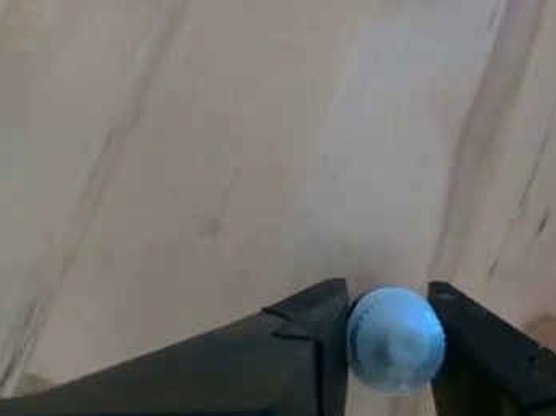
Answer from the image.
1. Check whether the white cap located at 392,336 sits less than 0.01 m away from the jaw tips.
no
